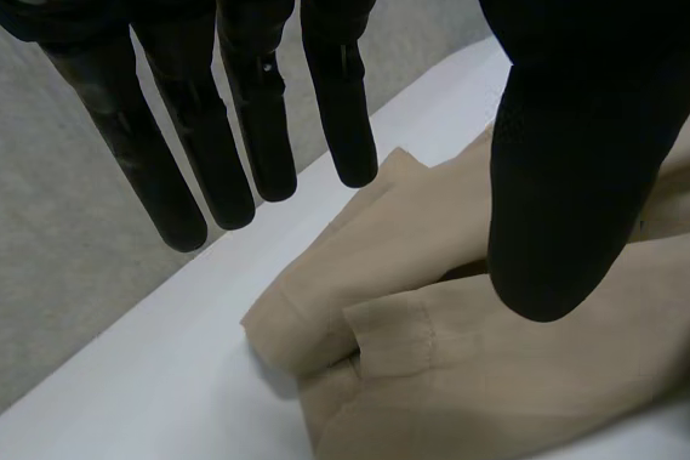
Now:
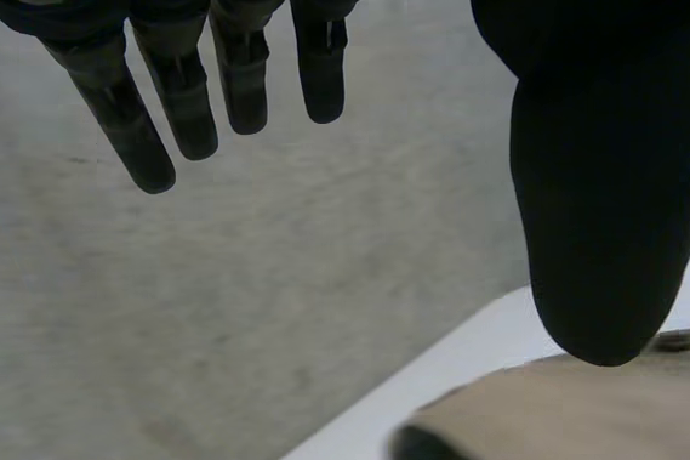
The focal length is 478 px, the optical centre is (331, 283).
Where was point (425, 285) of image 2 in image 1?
[376, 43]
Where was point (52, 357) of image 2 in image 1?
[26, 106]
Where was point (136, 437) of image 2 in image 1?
[127, 184]
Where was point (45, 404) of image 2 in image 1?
[33, 153]
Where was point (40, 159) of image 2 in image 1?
out of view
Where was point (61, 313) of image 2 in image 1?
[22, 60]
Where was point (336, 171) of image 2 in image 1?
out of view
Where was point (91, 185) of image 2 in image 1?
out of view
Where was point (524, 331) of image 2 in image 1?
[472, 70]
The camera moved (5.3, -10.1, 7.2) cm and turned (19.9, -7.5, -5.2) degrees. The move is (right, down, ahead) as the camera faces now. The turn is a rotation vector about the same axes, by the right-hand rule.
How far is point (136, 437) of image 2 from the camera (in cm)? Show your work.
In image 1: (127, 184)
Lens distortion: small
Without the rotation = (127, 184) rotated by (-19.9, 7.5, 5.2) degrees = (202, 338)
Parallax in y = 338 - 437 = -99 px
Pixels from centre = 338 - 283 = 55 px
Depth = (focal length * move down - pixels from centre * move ahead) / parallax = (478 * (-10.1) - 55 * 7.2) / (-99) = (-4827.8 - 396) / (-99) = -5223.8 / (-99) = 52.8 cm
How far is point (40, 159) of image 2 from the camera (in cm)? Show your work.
In image 1: out of view, so can't triangulate
Depth by eye ~ 51.7 cm
